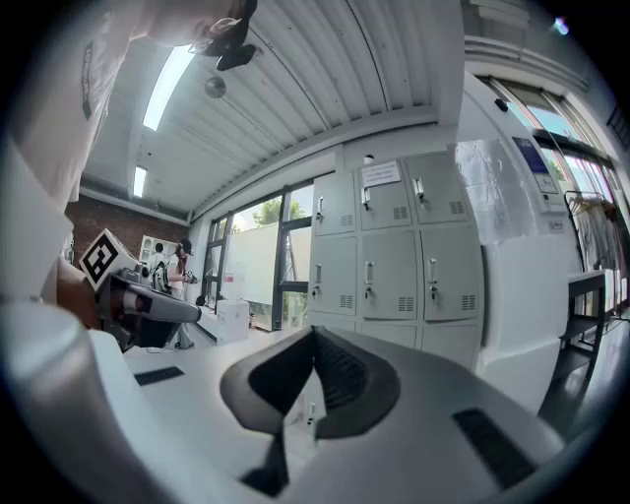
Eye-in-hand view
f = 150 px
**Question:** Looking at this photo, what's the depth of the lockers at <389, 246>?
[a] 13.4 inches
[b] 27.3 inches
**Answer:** [b] 27.3 inches

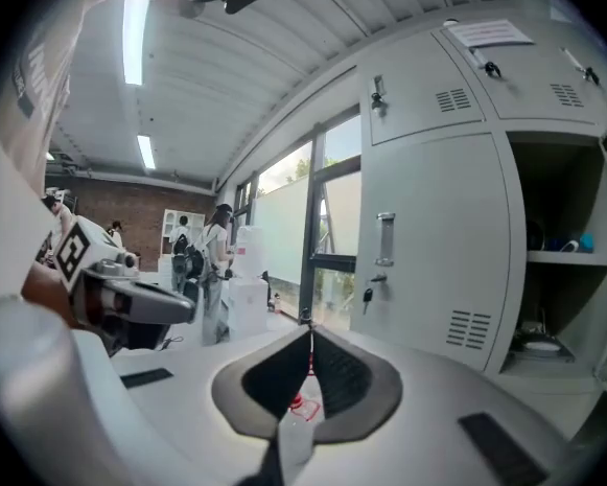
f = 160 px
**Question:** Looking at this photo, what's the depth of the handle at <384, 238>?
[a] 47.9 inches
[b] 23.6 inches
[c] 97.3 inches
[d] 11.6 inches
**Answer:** [d] 11.6 inches

